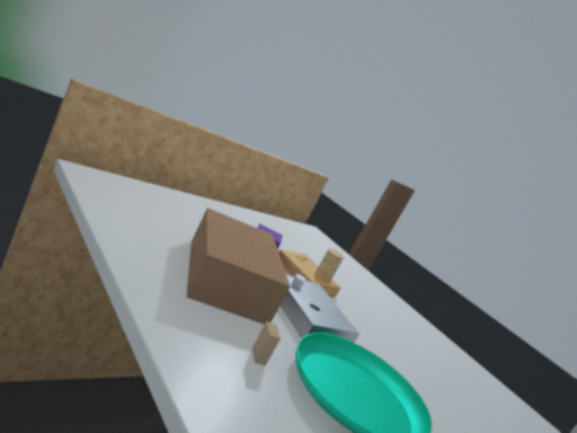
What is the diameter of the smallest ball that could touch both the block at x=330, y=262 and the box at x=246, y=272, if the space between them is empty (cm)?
9 cm.
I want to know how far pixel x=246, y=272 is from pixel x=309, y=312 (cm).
16 cm.
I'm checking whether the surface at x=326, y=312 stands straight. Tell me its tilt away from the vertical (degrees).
90 deg.
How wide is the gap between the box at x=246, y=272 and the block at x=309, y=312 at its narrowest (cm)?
2 cm.
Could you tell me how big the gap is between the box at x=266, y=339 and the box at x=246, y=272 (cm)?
8 cm.
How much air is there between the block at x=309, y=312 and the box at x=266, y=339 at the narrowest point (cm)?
12 cm.
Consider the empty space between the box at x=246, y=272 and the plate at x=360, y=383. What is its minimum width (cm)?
6 cm.
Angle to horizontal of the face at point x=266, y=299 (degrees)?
90 deg.
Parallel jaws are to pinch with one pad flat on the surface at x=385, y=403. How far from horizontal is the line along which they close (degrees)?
90 deg.
